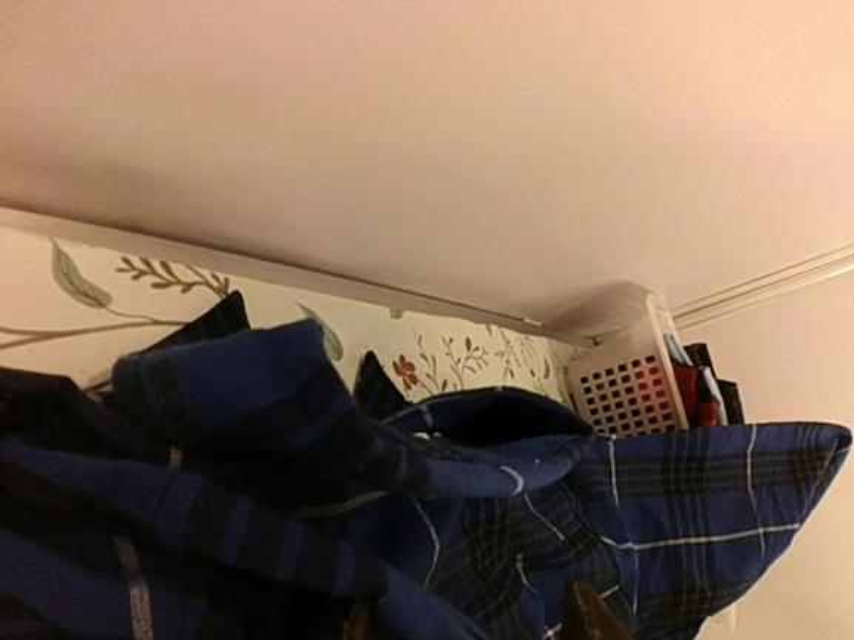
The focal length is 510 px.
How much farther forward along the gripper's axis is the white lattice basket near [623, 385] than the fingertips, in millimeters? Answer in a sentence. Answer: Measured along the approach axis, the fingertips are short of the white lattice basket near [623, 385] by 316 mm.
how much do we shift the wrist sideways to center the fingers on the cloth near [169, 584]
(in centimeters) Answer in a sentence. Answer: With respect to the gripper tips, the lateral displacement of the cloth near [169, 584] is 6.7 cm to the left.
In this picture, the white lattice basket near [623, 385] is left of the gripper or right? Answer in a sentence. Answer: The white lattice basket near [623, 385] lies to the gripper's right.
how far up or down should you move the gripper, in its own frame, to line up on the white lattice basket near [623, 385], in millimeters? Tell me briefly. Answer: Move the gripper 129 mm down.
